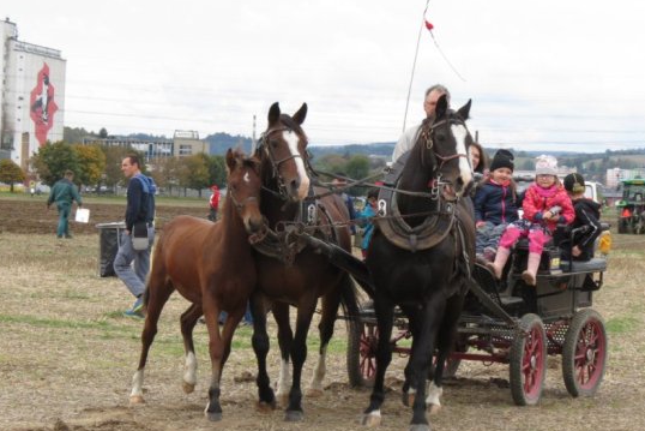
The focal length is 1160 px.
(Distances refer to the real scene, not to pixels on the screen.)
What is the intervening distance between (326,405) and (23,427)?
2.97m

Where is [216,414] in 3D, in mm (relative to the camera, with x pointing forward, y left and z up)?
(8801, 806, -1512)

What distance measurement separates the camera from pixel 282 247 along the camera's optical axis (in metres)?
8.75

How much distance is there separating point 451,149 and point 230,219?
1820 millimetres

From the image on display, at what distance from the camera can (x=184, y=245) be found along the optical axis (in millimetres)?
9721

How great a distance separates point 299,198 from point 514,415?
2.75 meters

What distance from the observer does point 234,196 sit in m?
8.77

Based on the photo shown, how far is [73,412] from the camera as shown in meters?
8.94

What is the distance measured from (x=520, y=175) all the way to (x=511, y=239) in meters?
22.8

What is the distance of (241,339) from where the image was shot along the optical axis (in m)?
13.9

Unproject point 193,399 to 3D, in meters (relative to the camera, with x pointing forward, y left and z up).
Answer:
(9.90, 1.10, -1.57)

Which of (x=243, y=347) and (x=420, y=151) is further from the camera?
(x=243, y=347)

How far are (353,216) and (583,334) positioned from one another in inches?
98.2

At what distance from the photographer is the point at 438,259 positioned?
28.7 ft

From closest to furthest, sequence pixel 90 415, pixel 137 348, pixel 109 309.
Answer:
pixel 90 415 → pixel 137 348 → pixel 109 309

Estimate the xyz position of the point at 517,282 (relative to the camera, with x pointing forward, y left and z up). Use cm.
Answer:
(1053, -178, -61)

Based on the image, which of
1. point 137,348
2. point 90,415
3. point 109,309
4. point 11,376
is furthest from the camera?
point 109,309

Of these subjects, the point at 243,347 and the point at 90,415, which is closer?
the point at 90,415

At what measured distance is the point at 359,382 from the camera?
1082 centimetres

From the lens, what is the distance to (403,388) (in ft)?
32.2

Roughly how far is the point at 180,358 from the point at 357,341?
2305 mm

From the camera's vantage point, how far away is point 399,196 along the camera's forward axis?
351 inches

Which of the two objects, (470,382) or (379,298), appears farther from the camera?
(470,382)
